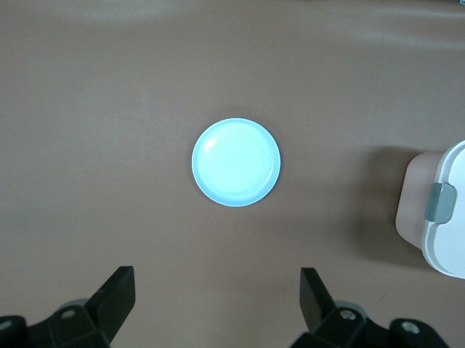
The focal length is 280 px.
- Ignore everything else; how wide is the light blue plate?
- 19 cm wide.
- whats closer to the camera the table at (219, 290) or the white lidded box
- Looks like the white lidded box.
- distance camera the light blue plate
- Its depth is about 60 cm.
